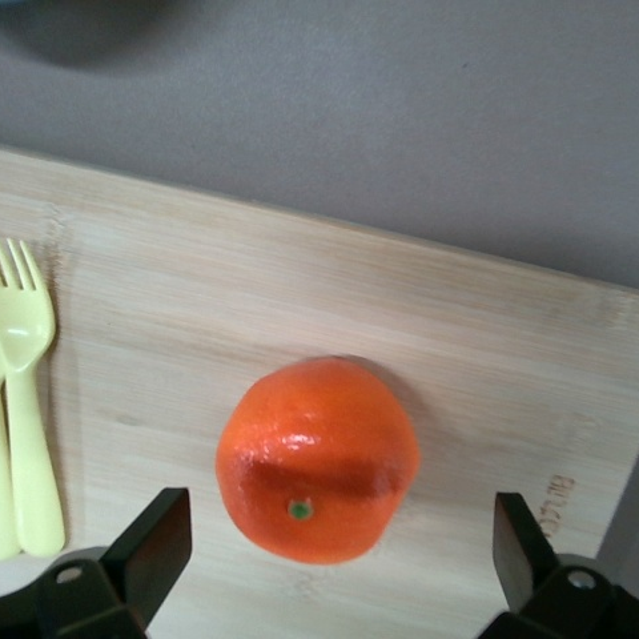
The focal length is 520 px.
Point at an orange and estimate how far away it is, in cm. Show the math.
Location: (316, 465)
Endpoints: (235, 412), (397, 506)
Size in the image = √((397 − 235)² + (506 − 412)²) = 187 px
Physical size ≈ 6.7 cm
Depth = focal length × physical size / size in the image = 520 × 6.7 / 187 = 18.6 cm
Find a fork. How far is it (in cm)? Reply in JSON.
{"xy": [20, 300], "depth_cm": 21.9}
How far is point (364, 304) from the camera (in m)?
0.212
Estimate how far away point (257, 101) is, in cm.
20.5
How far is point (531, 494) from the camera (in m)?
0.229
